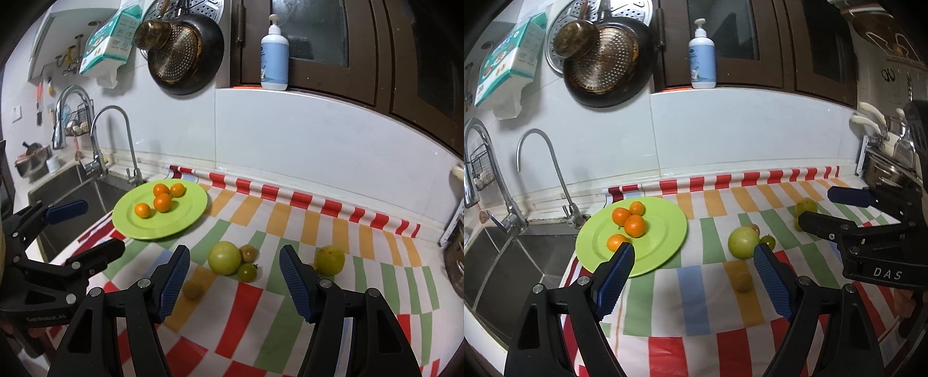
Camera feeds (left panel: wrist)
- Estimate the camera's range to point (210, 88). Use cm. Tell me briefly.
- Approximately 35.5 cm.
- The small yellowish fruit seen at (193, 288) closer than 10 cm to the lens? Yes or no?
- No.
- Is the distance from the camera to the large green fruit seen at (224, 257) smaller than the distance from the camera to the pump bottle seen at (274, 55)? Yes or no?
- Yes.
- Give the depth of point (260, 216) relative to the camera. Use cm. Tell me briefly.
- About 36.8 cm.
- what's the real distance the small yellowish fruit seen at (193, 288) to the large green fruit seen at (224, 257)
Use cm. Tell me briefly.
- Just about 6.0 cm.
- distance camera the green plate seen at (185, 220)
Use cm. Tell me briefly.
- About 33.2 cm from the camera.
